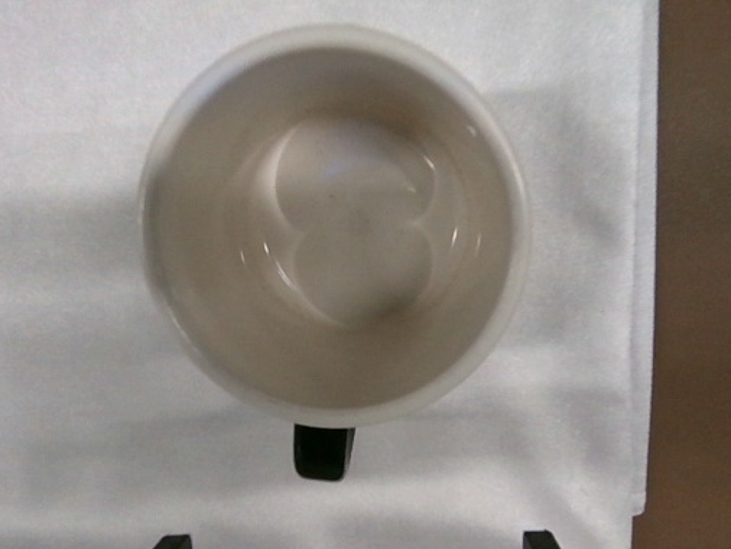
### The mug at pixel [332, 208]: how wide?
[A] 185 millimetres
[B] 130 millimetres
[B] 130 millimetres

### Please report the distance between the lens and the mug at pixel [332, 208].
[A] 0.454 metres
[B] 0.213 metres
[B] 0.213 metres

